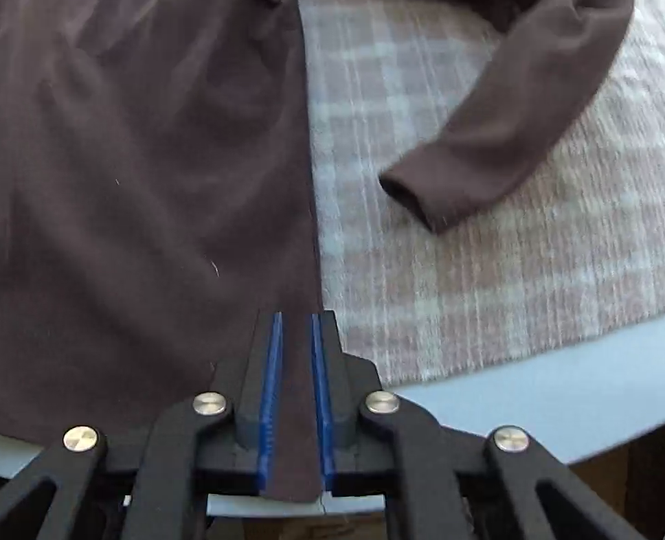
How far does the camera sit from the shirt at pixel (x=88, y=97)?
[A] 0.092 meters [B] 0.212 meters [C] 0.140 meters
[B]
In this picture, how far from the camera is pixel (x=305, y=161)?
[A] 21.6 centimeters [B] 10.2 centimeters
[A]
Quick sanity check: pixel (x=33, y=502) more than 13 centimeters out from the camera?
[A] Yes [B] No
[B]
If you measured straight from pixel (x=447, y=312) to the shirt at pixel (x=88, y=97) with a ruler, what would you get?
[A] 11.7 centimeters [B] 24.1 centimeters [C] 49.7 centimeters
[B]
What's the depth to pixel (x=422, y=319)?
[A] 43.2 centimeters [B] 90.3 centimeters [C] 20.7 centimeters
[C]
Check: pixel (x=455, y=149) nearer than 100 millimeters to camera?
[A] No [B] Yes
[A]
